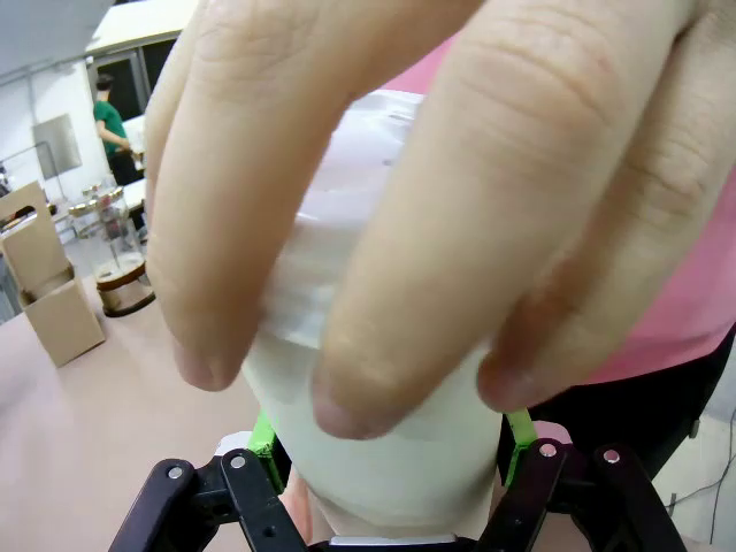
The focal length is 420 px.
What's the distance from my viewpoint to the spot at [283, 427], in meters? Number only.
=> 0.10
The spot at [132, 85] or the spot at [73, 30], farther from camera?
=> spot at [132, 85]
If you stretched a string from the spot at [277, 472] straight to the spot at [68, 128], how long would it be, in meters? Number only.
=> 6.29
